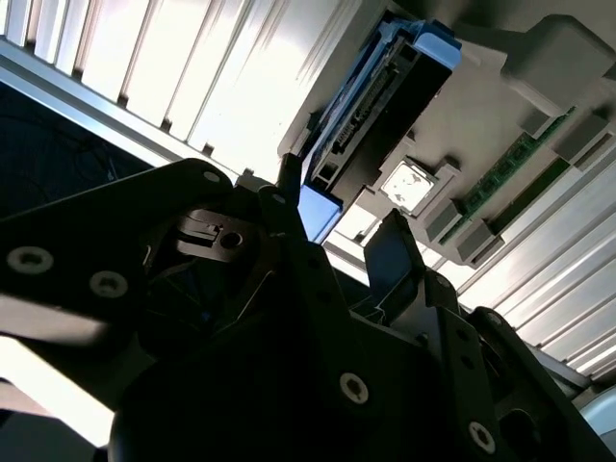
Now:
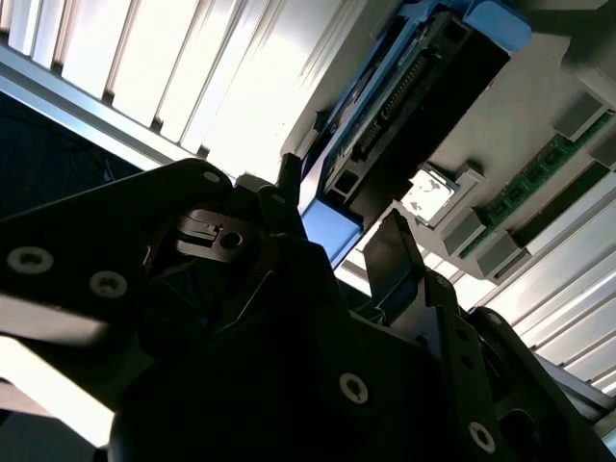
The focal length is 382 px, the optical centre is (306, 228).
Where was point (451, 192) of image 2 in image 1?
[431, 184]
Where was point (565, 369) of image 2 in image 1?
[542, 349]
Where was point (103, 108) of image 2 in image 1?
[118, 110]
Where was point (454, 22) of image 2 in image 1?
[408, 45]
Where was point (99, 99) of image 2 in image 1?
[114, 102]
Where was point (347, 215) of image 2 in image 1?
[330, 197]
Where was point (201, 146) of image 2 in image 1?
[206, 145]
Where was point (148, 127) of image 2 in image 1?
[158, 127]
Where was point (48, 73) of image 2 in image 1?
[69, 79]
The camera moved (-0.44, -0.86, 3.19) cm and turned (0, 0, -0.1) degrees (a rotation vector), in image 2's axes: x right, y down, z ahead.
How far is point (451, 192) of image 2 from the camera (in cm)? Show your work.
Same point in image 1: (431, 184)
Lens distortion: small
Corrected for the turn = (431, 184) rotated by (0, 0, 0.1) degrees = (431, 184)
Parallax in x = 431 − 451 = -20 px
Pixels from centre = 431 − 306 = 125 px
Depth = (focal length × move right − pixels from centre × move ahead) / parallax = (382 × (-0.44) − 125 × 3.19) / (-20) = (-168.08 − 398.75) / (-20) = -566.83 / (-20) = 28.3 cm
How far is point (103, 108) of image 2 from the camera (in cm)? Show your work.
Same point in image 1: (118, 110)
Lens distortion: small
Corrected for the turn = (118, 110) rotated by (0, 0, 0.1) degrees = (118, 110)
Parallax in x = 118 − 103 = 15 px
Pixels from centre = 118 − 306 = -188 px
Depth = (focal length × move right − pixels from centre × move ahead) / parallax = (382 × (-0.44) − (-188) × 3.19) / 15 = (-168.08 − (-599.72)) / 15 = 431.64 / 15 = 28.8 cm
